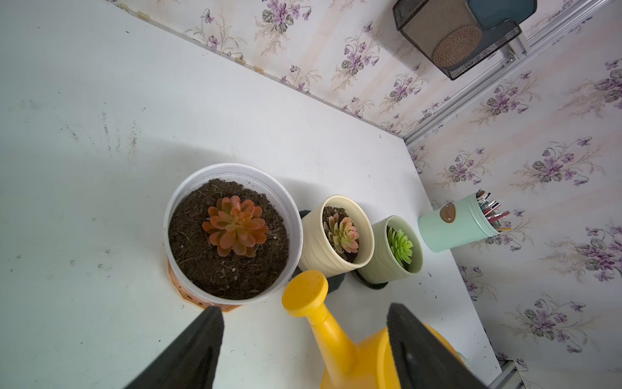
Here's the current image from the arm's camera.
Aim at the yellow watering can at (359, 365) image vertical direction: down
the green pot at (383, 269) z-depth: 0.371 metres
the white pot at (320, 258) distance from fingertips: 0.208 metres
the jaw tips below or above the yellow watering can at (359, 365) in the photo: above
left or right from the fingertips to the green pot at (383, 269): right
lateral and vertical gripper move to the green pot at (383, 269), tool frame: right 0.130 metres; down 0.190 metres
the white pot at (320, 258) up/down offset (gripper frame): down 0.123 metres
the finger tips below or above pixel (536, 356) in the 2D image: above
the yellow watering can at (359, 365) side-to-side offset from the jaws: right 0.044 metres
